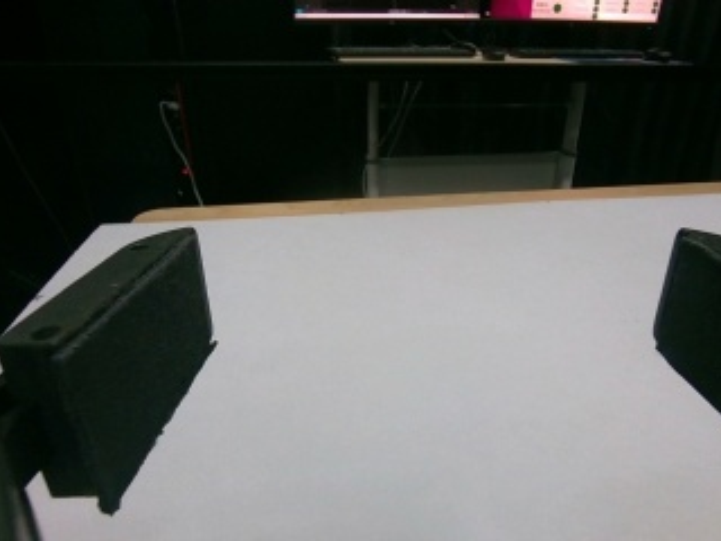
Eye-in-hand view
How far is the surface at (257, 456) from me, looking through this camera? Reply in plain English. It's 0.20 metres away.
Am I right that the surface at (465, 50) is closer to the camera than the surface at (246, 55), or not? yes
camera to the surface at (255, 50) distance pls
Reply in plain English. Looks like 1.89 metres.
